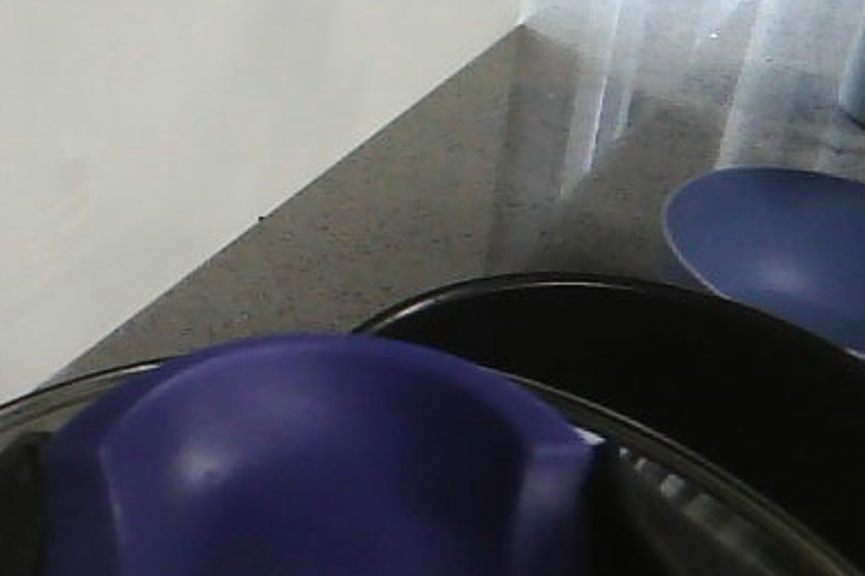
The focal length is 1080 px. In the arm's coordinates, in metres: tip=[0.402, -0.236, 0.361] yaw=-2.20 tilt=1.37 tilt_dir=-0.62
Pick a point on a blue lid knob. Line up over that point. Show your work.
Blue lid knob: pixel (307, 570)
Where the gripper would land: (315, 514)
Offset right in the picture: about 0.000 m
Offset up in the picture: about -0.016 m
Picture right, in the arm's axes = (cos(yaw), sin(yaw)) = (cos(-2.20), sin(-2.20)) = (-0.589, -0.808)
Picture up, in the arm's axes = (-sin(yaw), cos(yaw)) = (0.808, -0.589)
Move = offset right * picture right + offset up * picture up = 0.000 * (-0.589, -0.808) + (-0.016) * (0.808, -0.589) = (-0.013, 0.009) m
New position = tip + move = (0.402, -0.236) + (-0.013, 0.009) = (0.389, -0.227) m
Length of the move = sqrt((-0.013)^2 + 0.009^2) = 0.016 m
Lined up already (within 0.02 m)? 0.016 < 0.02, so yes
